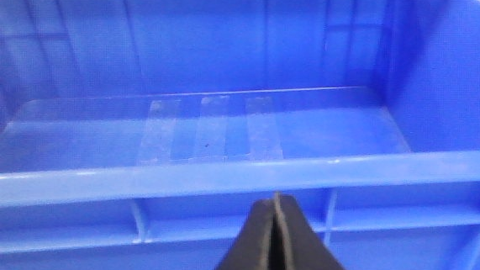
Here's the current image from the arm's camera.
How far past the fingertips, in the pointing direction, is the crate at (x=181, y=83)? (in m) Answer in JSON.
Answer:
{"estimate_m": 0.339}
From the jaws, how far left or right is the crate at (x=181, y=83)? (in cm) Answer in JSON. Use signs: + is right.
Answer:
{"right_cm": -9.5}
